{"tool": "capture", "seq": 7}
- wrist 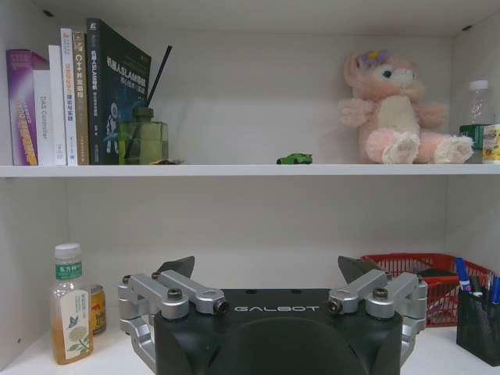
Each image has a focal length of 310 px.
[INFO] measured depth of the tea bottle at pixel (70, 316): 53.2 cm
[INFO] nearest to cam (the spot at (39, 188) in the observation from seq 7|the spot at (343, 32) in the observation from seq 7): the spot at (39, 188) in the observation from seq 7
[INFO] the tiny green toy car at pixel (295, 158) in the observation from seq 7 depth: 62.4 cm
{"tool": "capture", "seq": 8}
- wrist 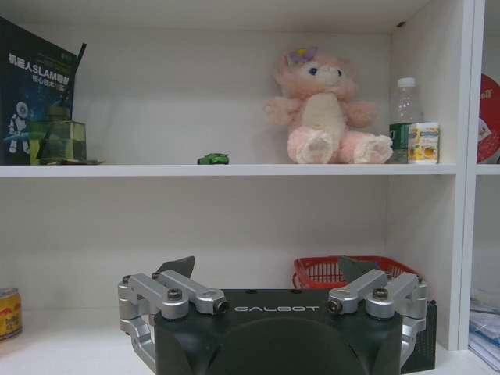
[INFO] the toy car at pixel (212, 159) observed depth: 60.3 cm
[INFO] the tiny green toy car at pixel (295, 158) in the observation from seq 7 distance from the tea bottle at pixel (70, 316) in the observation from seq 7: 50.5 cm
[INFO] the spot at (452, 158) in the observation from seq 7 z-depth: 59.4 cm
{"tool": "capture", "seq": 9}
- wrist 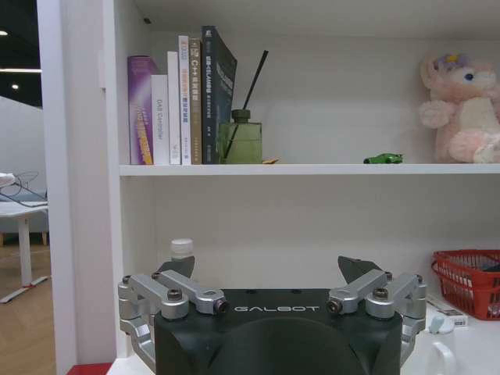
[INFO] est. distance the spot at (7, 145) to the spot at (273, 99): 458.3 cm
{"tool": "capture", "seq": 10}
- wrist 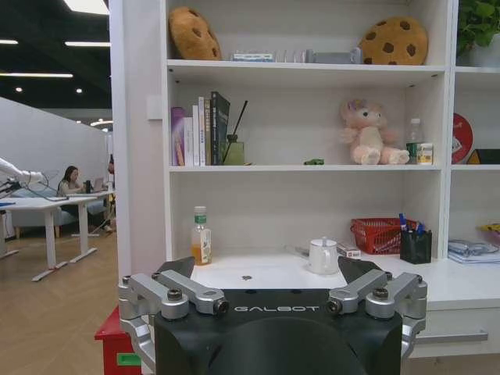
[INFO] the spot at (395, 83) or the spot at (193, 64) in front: the spot at (193, 64)
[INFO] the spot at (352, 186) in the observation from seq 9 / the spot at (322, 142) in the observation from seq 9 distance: 13.9 cm
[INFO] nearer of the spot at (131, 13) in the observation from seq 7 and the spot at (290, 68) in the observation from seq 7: the spot at (131, 13) in the observation from seq 7
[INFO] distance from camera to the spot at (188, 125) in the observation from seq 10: 108.1 cm
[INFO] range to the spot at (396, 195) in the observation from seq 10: 135.3 cm
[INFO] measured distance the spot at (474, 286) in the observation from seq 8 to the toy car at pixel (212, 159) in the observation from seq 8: 78.7 cm
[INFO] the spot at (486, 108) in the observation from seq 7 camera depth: 65.7 cm
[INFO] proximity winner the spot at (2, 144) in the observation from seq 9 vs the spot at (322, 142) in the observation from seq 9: the spot at (322, 142) in the observation from seq 9
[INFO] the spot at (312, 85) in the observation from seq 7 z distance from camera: 76.3 cm
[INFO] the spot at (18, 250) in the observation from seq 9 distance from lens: 405.5 cm
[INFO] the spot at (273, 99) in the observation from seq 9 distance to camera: 77.6 cm
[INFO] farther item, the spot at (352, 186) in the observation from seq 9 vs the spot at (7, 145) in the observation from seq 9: the spot at (7, 145) in the observation from seq 9
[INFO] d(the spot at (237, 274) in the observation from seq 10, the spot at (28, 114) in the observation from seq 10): 509.2 cm
